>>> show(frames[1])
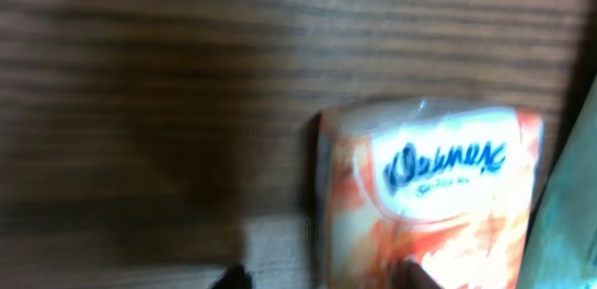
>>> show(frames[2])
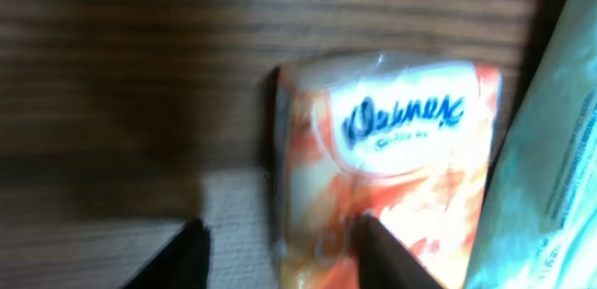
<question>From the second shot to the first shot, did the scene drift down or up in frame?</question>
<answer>down</answer>
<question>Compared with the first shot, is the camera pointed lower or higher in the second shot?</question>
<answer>lower</answer>
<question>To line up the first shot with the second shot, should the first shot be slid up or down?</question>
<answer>up</answer>
